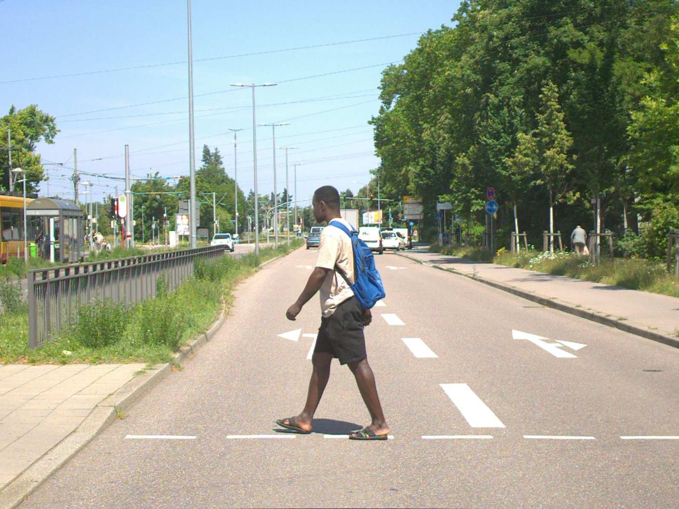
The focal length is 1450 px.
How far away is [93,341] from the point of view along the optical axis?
52.6 ft

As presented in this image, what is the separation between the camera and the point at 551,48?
59.6 metres

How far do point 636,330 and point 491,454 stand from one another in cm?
1245

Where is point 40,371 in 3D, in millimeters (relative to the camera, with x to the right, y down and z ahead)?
(-2961, 1150, 14379)

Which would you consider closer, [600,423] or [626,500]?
[626,500]

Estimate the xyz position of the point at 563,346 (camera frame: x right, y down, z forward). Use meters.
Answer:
(2.86, 1.17, 18.54)

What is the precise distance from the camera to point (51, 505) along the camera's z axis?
795cm

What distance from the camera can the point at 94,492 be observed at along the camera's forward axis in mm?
8316

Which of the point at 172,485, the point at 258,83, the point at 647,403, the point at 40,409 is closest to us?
the point at 172,485

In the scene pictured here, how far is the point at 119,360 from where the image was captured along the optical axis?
1507 cm

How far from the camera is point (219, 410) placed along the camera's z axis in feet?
39.4

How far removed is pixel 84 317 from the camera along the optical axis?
16065 mm

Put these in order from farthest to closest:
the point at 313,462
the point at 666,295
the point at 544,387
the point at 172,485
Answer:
the point at 666,295 > the point at 544,387 > the point at 313,462 > the point at 172,485

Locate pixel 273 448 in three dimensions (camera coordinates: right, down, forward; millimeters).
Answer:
(-457, 1328, 9993)

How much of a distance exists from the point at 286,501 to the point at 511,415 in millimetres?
3948

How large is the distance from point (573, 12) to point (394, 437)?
51238 millimetres

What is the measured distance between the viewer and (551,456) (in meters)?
9.62

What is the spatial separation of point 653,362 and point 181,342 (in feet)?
17.5

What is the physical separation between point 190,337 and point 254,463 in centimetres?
719

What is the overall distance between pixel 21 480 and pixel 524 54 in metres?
53.9

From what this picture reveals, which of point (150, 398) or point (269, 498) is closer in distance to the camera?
point (269, 498)

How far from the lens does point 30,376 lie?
1381 centimetres

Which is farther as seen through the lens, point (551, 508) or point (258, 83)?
point (258, 83)
